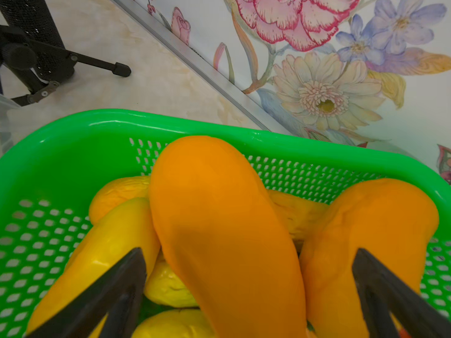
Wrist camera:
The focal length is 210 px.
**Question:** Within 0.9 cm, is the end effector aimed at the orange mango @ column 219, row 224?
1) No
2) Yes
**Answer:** 1

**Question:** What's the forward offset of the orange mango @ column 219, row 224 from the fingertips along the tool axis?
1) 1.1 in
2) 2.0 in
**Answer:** 1

